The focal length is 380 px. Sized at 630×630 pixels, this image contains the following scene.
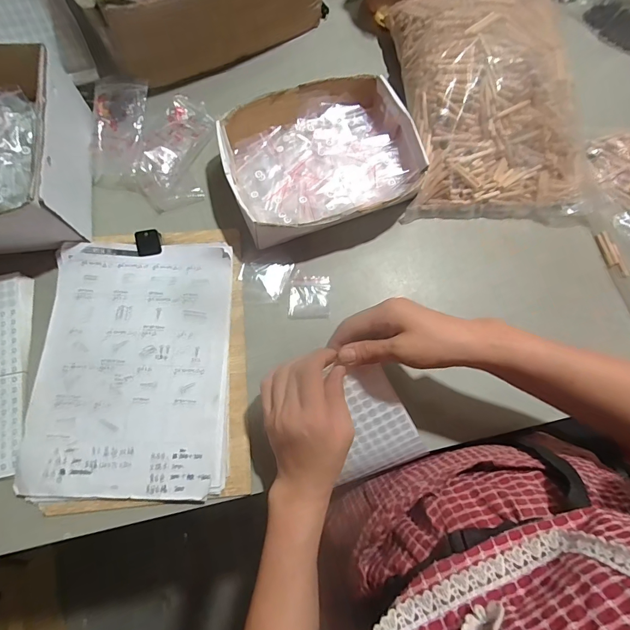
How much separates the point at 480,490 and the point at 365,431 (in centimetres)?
12.6

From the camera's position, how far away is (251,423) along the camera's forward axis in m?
0.44

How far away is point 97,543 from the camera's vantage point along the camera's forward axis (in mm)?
1071

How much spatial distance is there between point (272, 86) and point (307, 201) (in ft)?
0.87

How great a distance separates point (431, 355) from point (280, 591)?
0.830ft

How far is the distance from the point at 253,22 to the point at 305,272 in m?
0.36

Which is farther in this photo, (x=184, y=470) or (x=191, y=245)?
(x=191, y=245)

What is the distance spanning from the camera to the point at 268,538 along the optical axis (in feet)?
1.17

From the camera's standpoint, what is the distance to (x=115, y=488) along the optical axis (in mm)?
405

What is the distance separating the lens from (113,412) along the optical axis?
42.4 centimetres

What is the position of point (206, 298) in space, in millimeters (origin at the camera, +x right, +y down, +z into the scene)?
(-134, -21, 467)

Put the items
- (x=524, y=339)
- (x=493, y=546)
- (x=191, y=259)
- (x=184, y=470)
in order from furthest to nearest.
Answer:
1. (x=191, y=259)
2. (x=184, y=470)
3. (x=524, y=339)
4. (x=493, y=546)

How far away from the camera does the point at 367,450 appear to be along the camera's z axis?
1.385 ft

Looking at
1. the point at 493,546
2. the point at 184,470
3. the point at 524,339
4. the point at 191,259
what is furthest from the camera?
the point at 191,259

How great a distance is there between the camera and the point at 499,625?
20.7 cm

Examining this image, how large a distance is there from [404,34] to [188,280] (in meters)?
0.47

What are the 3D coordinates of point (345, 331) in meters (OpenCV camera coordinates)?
(0.031, 0.017, 0.383)

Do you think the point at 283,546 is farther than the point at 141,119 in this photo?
No

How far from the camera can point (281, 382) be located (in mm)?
371

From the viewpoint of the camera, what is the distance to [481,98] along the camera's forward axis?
19.14 inches

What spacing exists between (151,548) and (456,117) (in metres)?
1.30

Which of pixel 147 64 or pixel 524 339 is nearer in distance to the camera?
pixel 524 339

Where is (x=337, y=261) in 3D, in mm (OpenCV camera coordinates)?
(29, -71, 500)
